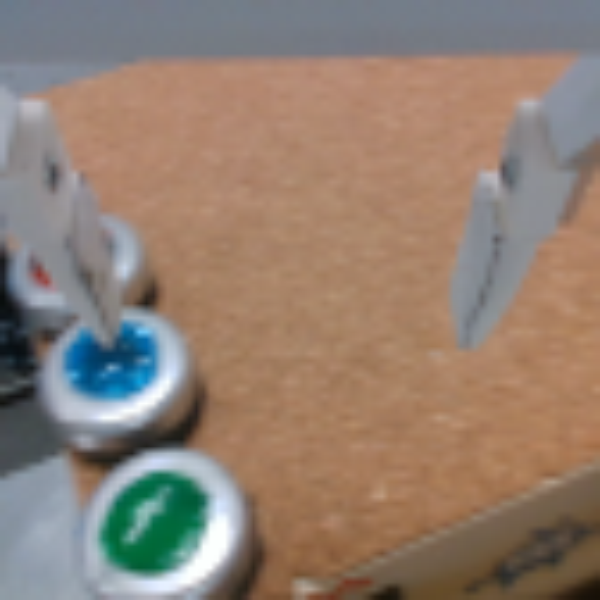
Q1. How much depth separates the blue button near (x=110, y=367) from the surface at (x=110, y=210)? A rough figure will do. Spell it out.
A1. Thirteen centimetres.

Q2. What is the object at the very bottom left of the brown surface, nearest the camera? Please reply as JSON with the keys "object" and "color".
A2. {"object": "round button-like object", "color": "silver with a green top"}

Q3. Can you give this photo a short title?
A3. Gripper above colourful round buttons

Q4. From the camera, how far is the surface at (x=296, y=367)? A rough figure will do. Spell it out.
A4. Thirty-seven centimetres.

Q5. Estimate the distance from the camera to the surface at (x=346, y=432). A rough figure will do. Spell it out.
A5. Thirty-five centimetres.

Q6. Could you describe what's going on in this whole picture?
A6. Two pale gripper fingers reach in from the left and right over a brown, speckled, cork-like surface. Along the left side sit three round silvery objects with coloured tops: one red, one blue and one green. A light-coloured edge with dark markings shows at the lower right, and the background at the top is grey.

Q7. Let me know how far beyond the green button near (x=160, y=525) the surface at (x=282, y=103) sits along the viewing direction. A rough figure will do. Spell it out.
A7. Twenty-two centimetres.

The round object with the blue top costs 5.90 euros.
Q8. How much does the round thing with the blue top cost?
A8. 5.90 euros

